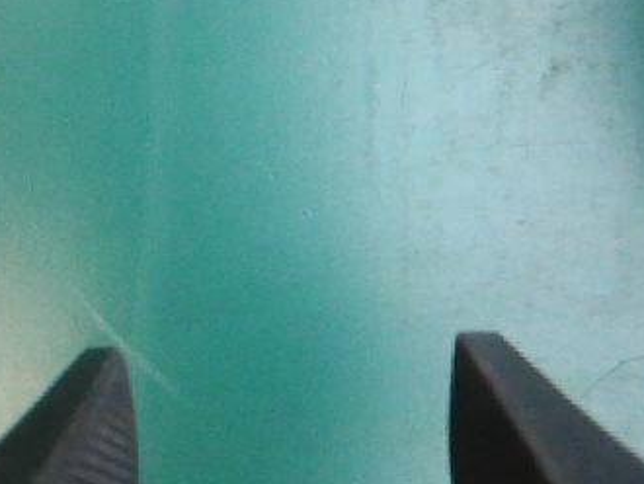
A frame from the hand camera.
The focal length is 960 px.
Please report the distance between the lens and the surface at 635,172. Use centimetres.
30.0

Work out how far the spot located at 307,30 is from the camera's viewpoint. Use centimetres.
30.2

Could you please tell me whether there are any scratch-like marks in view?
Yes, there are a few thin scratch-like marks in view.

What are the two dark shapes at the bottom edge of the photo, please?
They appear to be the fingers of the gripper.

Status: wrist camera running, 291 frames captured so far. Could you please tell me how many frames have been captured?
291 frames.

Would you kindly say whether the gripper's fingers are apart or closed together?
The gripper's fingers are apart, with a wide gap between them.

